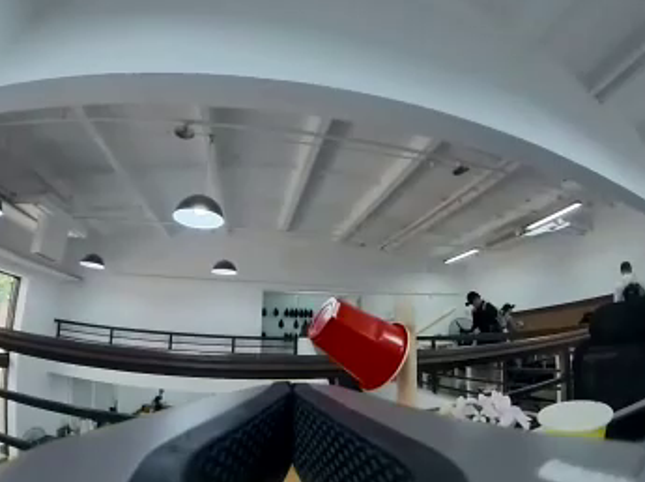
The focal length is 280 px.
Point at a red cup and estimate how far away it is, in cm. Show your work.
Pixel: (359, 340)
Endpoints: (346, 370), (368, 314)
Size in pixels = sqrt((368 - 346)**2 + (370 - 314)**2) = 60 px
Real size ~ 5.6 cm
Depth = focal length * real size / size in pixels = 280 * 5.6 / 60 = 26.1 cm
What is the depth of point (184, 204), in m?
2.557
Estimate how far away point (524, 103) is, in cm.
147.9
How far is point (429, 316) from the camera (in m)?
6.853
